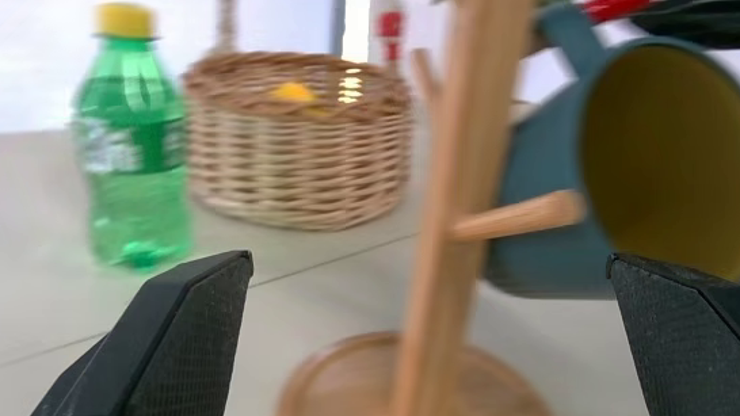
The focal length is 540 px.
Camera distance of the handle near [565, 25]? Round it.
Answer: about 17 cm
